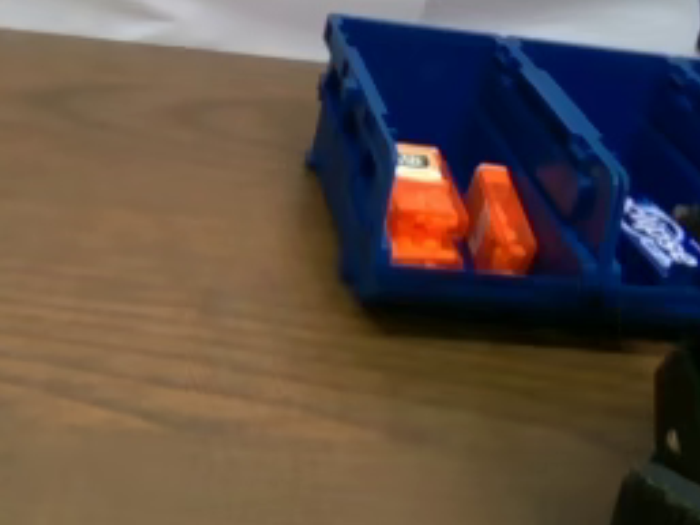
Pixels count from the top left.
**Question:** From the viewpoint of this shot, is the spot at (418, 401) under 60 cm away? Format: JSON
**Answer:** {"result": true}

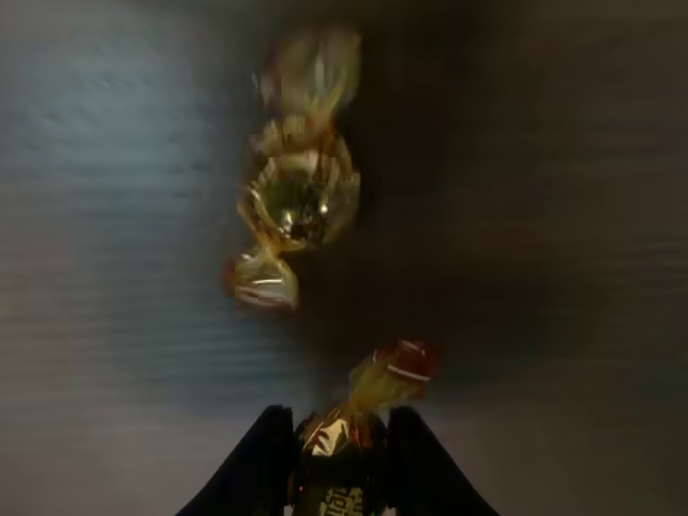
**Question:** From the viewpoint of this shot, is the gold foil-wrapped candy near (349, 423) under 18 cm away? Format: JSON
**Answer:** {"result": true}

